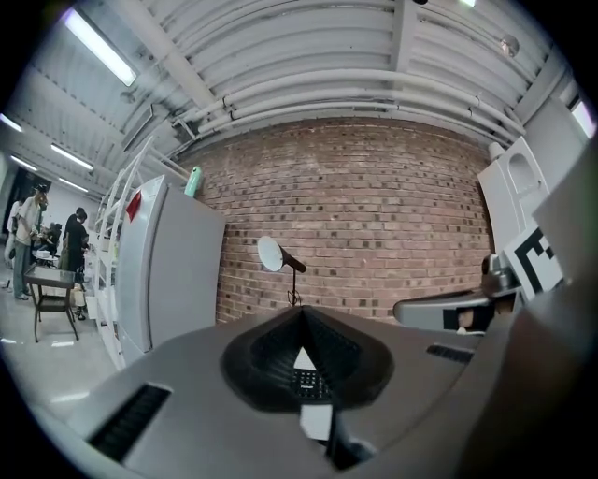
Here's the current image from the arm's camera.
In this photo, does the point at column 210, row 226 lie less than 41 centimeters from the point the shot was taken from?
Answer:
No
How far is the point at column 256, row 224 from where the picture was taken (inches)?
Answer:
Looking through the camera, the point at column 256, row 224 is about 38.6 inches away.
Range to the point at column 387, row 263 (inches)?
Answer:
In camera coordinates, the point at column 387, row 263 has a depth of 29.9 inches.
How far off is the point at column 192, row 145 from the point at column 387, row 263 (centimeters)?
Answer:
A straight line from the point at column 387, row 263 to the point at column 192, row 145 would be 248.7 centimeters long.
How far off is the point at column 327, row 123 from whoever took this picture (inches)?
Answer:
The distance between the lens and the point at column 327, row 123 is 41.7 inches.
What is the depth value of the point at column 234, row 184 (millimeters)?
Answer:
Measured from the camera, the point at column 234, row 184 is 1103 millimeters away.
